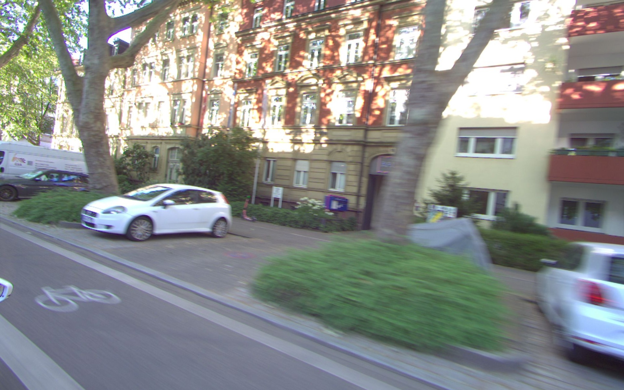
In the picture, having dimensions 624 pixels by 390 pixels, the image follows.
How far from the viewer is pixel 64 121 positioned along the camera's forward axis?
3742cm

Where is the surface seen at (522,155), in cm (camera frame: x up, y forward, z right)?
(202, 1383, 903)

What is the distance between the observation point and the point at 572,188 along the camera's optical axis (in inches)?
545

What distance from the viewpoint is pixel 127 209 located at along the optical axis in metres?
7.76

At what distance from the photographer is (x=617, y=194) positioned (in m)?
13.1

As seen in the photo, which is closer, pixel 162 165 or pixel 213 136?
pixel 213 136

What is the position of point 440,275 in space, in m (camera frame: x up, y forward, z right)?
(-0.95, 4.45, 1.76)

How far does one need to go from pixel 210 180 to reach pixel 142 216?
10.9 meters

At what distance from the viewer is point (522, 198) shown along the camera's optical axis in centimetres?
1376

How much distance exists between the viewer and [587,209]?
16792 millimetres

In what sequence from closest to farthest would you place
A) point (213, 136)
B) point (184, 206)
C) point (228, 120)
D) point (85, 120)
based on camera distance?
point (184, 206) → point (85, 120) → point (213, 136) → point (228, 120)

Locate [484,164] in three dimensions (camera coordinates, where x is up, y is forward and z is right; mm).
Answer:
(1692, 14548, 7767)

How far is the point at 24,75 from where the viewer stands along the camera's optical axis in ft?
110

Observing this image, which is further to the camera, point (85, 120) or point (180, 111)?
point (180, 111)

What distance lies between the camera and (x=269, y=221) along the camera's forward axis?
52.8 feet

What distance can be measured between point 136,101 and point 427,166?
98.3 feet

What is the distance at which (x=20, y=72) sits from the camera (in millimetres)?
33957

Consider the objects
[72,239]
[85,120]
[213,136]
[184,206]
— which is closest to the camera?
[72,239]

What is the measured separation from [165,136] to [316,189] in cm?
1466

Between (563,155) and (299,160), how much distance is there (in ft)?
42.1

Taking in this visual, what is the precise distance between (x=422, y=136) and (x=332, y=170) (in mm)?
13282

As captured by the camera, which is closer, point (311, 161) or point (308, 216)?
point (308, 216)

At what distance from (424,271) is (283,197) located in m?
15.6
